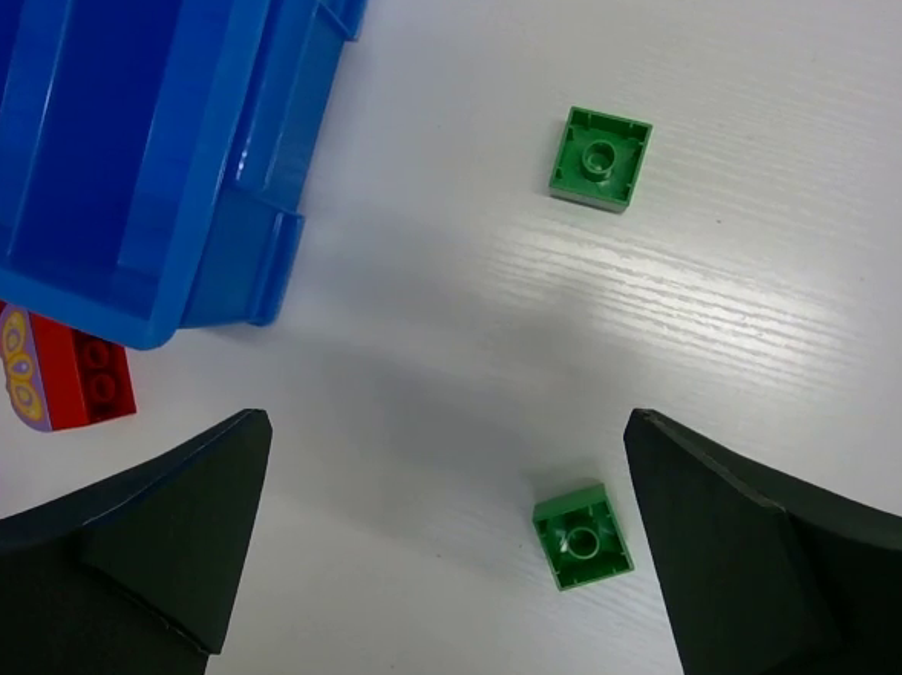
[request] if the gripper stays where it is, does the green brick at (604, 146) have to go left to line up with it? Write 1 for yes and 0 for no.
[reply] 1
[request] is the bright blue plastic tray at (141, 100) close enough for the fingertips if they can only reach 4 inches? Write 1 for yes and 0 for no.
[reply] 0
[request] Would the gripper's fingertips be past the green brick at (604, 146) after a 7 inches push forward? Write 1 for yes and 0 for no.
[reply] 1
